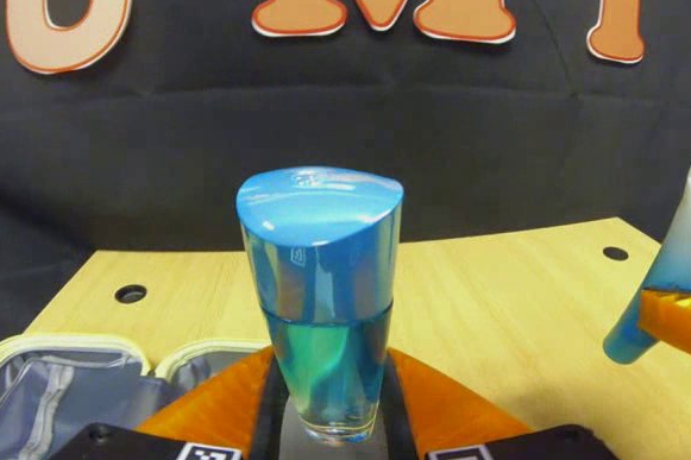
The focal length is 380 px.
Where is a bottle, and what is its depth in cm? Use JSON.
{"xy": [324, 302], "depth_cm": 8.6}
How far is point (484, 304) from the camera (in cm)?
50.8
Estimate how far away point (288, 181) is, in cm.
9.6
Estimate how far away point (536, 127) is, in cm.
59.5
